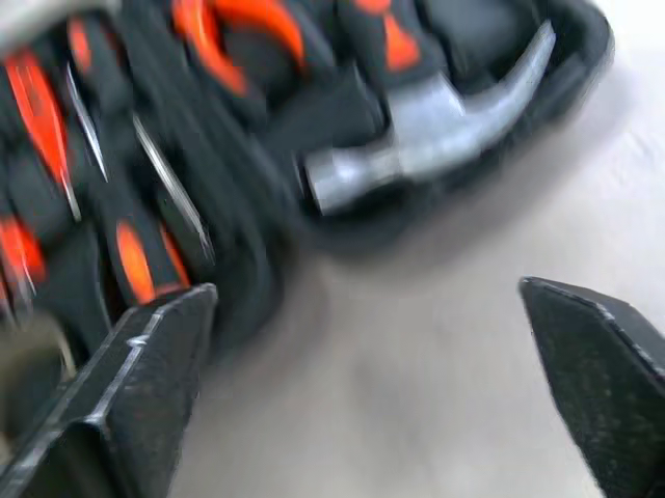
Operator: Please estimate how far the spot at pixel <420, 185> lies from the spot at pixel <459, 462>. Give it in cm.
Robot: 9.1
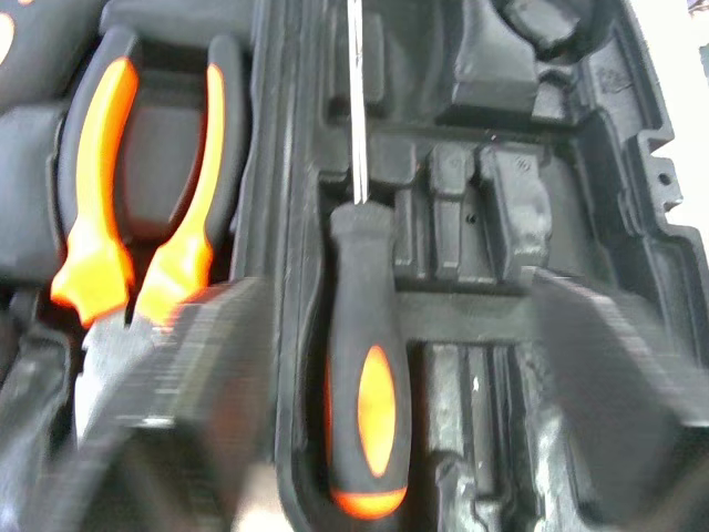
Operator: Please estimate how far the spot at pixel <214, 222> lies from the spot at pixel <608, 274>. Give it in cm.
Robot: 14.3
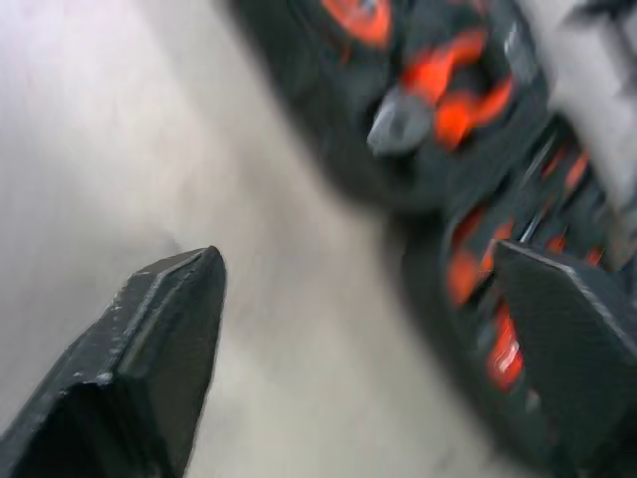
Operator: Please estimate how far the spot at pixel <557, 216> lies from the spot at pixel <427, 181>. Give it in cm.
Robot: 12.7
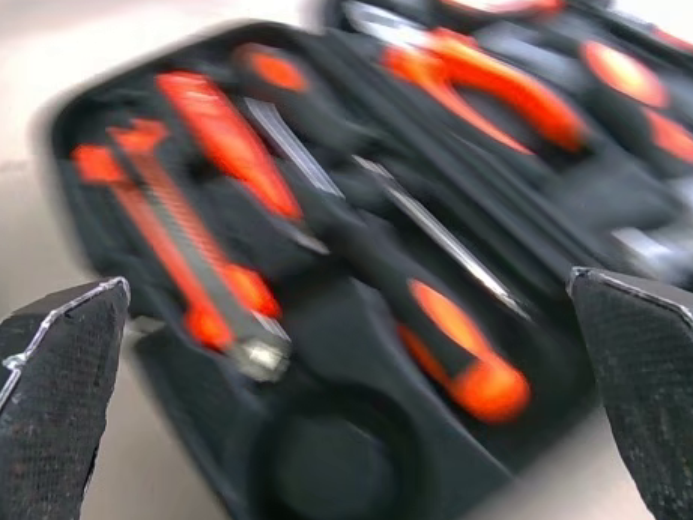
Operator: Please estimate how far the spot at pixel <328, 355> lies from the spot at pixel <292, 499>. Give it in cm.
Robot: 4.8
